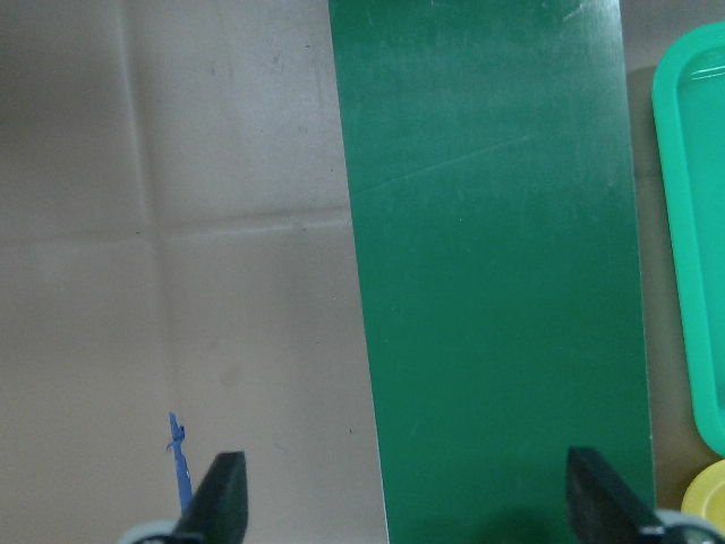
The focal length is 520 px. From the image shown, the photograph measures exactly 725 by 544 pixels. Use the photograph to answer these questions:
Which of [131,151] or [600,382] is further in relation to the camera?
[131,151]

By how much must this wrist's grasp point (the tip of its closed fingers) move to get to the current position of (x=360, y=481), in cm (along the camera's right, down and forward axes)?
(-1.7, 9.2, 21.5)

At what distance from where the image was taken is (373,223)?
28.7 centimetres

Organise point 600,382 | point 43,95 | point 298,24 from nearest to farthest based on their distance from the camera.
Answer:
1. point 600,382
2. point 298,24
3. point 43,95

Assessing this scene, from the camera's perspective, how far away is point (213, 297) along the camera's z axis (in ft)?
1.24

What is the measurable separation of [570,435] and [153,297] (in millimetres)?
293

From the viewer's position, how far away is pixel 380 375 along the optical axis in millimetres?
293

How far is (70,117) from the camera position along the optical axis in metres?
0.38

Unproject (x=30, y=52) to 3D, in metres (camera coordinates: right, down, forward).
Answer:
(-0.247, -0.157, 0.378)

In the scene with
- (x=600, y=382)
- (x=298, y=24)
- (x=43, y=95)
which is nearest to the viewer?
(x=600, y=382)

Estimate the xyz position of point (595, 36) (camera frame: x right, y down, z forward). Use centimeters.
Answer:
(11.5, -11.8, 26.5)

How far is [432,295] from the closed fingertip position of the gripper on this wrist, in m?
0.14

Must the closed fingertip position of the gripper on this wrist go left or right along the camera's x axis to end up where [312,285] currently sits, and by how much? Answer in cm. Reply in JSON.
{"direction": "left", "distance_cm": 5.1}

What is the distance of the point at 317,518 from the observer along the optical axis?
0.38 m

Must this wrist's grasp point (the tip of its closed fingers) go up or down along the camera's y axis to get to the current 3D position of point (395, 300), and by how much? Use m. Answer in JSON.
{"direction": "up", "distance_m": 0.042}

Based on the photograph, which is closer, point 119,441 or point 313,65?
point 313,65

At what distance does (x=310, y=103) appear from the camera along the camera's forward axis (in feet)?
1.17

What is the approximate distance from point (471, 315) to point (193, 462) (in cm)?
24.5

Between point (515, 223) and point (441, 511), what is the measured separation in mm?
167

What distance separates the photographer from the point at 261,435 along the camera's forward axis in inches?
15.00

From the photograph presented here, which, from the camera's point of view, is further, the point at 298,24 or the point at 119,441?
the point at 119,441

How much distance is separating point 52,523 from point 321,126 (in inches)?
14.59

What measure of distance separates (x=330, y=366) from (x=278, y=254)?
87mm

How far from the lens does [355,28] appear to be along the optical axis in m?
0.28

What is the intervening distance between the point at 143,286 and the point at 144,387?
0.08 m

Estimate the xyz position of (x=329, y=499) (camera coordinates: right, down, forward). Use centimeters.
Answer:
(-2.9, 16.7, 37.9)

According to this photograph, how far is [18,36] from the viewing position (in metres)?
0.38
